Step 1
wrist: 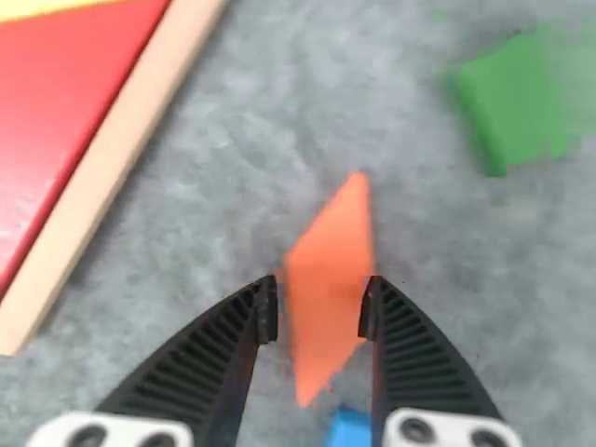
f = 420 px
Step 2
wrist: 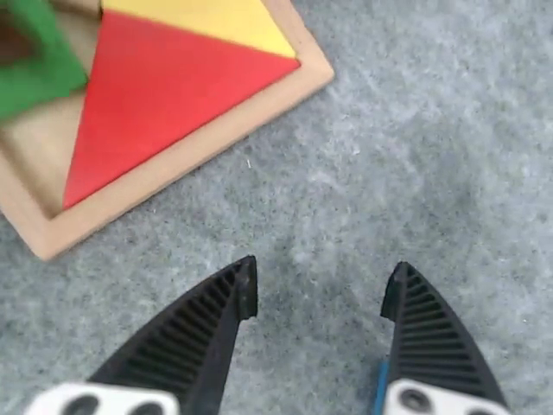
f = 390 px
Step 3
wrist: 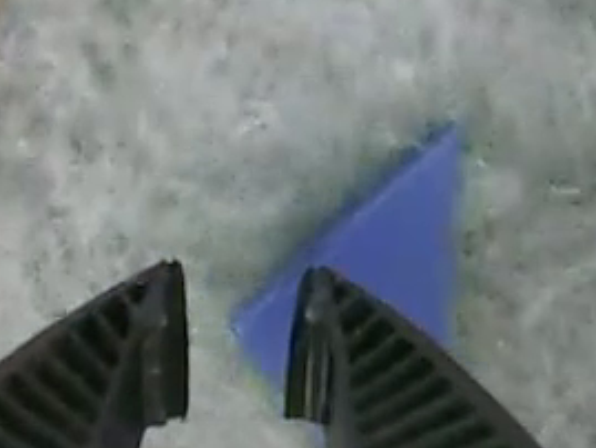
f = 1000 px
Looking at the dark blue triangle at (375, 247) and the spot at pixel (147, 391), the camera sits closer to the spot at pixel (147, 391).
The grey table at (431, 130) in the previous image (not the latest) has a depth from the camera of 0.162 m.
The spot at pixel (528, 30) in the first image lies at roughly 0.125 m from the camera.
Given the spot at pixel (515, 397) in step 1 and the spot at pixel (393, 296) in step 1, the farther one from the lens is the spot at pixel (515, 397) in step 1.
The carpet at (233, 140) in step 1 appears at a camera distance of 0.124 m.
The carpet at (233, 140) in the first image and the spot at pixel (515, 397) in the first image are 0.130 m apart.
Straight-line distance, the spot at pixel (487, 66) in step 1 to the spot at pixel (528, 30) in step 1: 0.017 m.
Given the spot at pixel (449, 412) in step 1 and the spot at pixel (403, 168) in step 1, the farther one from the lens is the spot at pixel (403, 168) in step 1.
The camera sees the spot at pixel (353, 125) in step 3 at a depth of 0.163 m.
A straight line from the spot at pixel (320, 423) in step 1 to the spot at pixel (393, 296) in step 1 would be 0.056 m long.
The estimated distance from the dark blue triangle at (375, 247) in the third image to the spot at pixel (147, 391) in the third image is 0.055 m.
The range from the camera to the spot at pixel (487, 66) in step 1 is 0.125 m.
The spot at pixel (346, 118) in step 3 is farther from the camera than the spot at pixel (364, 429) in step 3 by 0.058 m.
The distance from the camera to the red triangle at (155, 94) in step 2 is 0.134 m.
